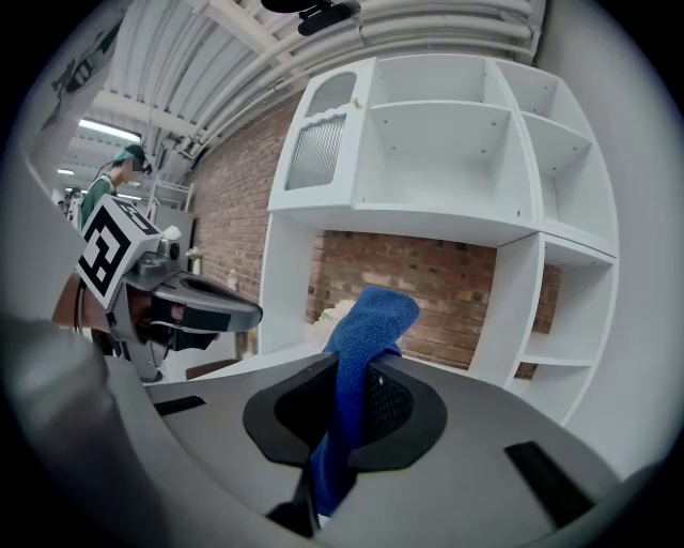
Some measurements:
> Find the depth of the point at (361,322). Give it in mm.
102 mm
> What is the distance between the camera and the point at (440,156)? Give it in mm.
459 mm
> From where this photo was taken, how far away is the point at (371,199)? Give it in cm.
43.8 cm
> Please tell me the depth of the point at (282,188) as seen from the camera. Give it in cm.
43.3 cm
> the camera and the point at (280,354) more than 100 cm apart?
No
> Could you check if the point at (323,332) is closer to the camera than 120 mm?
No
